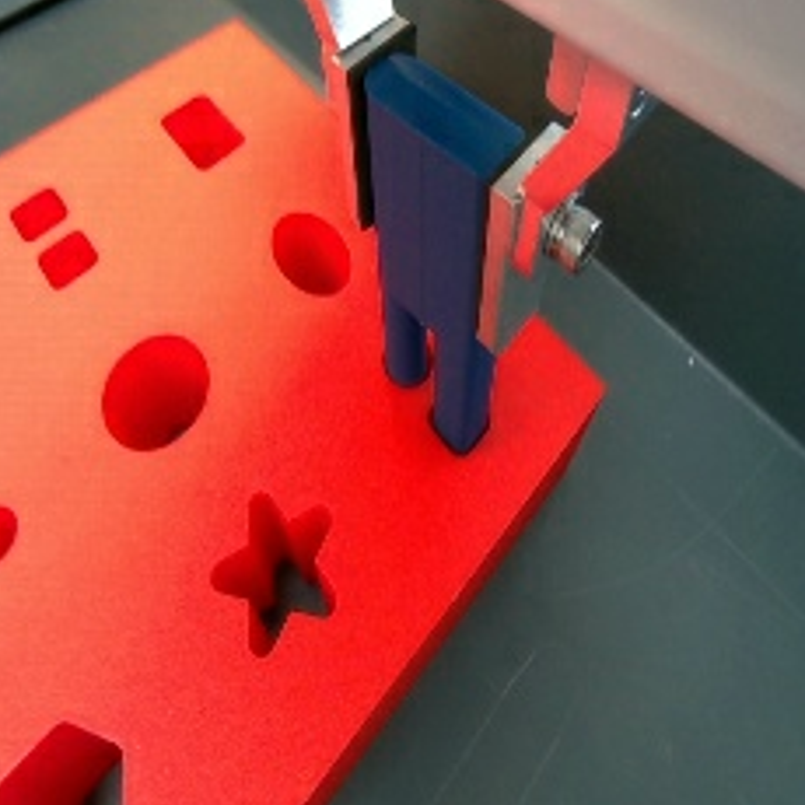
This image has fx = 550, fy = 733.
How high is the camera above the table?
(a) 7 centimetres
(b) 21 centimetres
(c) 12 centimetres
b
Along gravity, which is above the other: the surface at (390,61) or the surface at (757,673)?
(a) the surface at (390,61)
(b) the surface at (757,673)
a
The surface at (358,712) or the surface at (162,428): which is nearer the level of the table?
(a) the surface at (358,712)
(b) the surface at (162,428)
b
